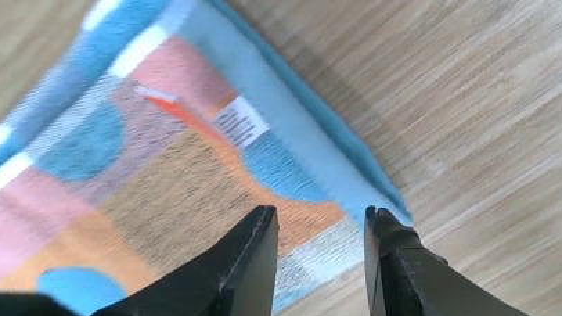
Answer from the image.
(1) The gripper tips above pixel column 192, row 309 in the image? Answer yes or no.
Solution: Yes.
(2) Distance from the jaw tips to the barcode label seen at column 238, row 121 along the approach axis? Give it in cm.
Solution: 4.9
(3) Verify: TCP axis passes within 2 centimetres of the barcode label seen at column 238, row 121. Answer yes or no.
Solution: No.
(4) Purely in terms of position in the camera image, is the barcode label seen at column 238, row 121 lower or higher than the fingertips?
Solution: Higher.
